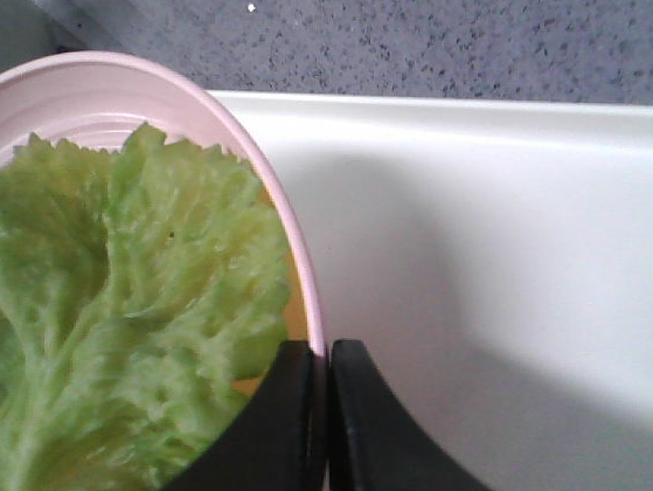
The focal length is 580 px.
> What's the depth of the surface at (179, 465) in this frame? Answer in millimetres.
Looks like 129 millimeters.
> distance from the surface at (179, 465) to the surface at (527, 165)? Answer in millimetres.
They're about 146 millimeters apart.
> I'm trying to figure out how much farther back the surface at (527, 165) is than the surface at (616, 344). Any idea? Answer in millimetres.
38 millimeters behind.
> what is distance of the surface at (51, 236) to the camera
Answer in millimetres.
The depth is 161 millimeters.
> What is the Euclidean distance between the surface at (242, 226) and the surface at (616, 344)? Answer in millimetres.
108 millimeters or so.
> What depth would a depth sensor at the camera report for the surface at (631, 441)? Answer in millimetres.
About 151 millimeters from the camera.
